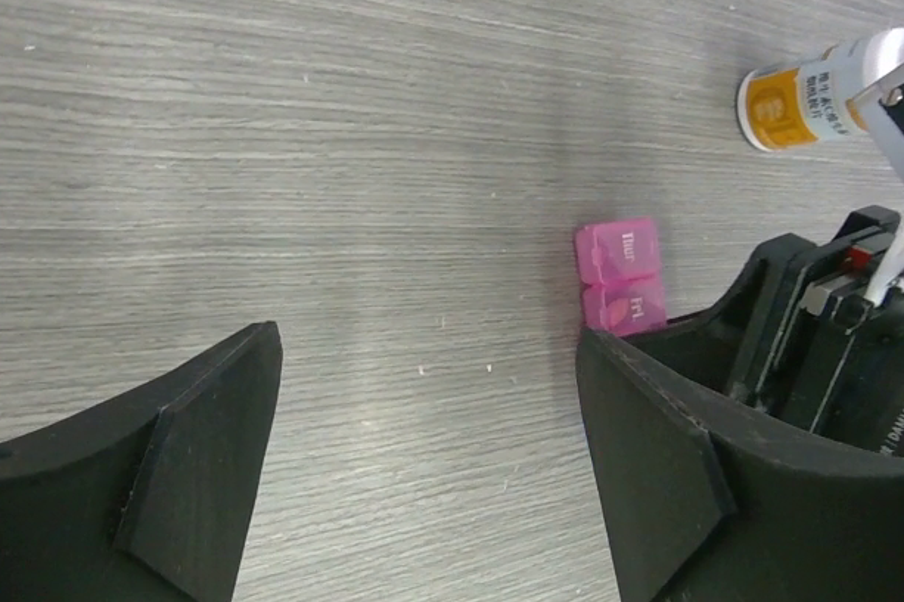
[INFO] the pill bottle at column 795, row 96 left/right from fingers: 19.9 cm to the right
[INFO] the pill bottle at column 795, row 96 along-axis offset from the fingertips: 20.9 cm
